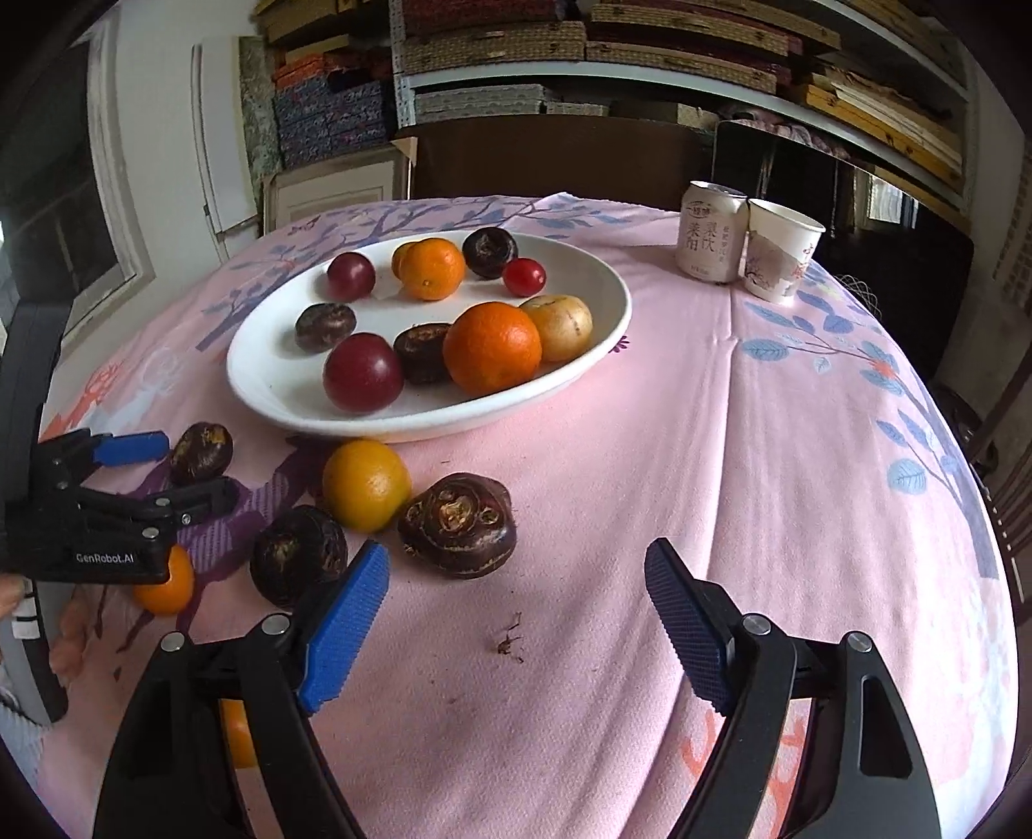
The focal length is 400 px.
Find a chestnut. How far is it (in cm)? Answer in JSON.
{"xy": [460, 525], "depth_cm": 13.3}
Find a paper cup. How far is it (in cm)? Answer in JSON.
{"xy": [782, 237], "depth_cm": 24.4}
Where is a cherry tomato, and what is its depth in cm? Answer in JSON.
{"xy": [524, 278], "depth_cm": 26.1}
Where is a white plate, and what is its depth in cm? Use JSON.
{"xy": [274, 377], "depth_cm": 21.0}
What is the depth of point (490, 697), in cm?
11.0
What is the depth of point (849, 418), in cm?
18.0
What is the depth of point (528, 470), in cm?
17.6
